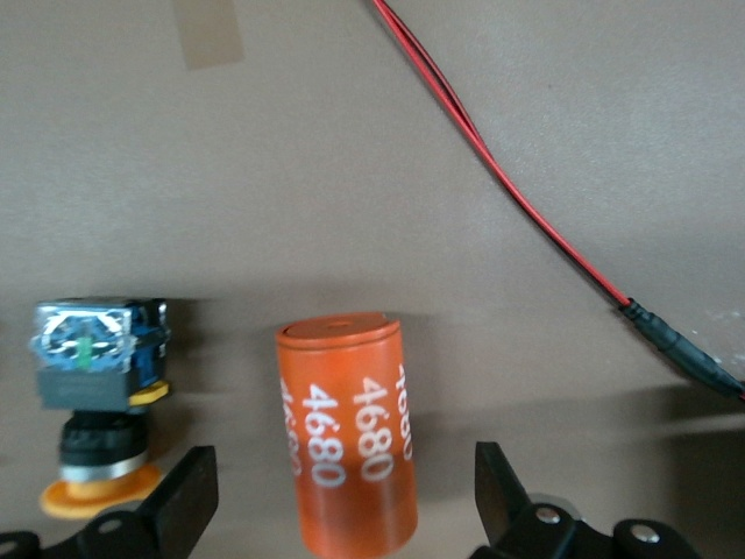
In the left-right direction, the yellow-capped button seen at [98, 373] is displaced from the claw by 90 millimeters to the left.
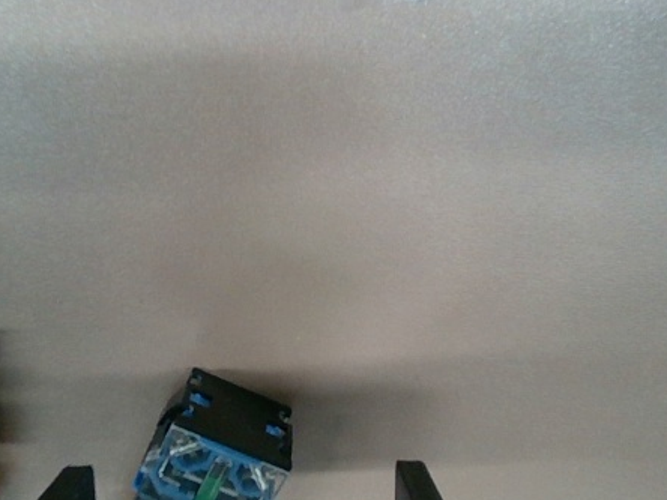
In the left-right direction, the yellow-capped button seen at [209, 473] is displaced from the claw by 8 millimeters to the left.
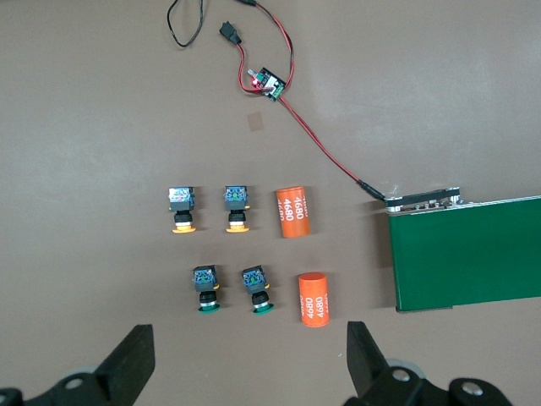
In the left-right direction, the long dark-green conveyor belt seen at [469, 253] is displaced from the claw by 301 millimeters to the right.
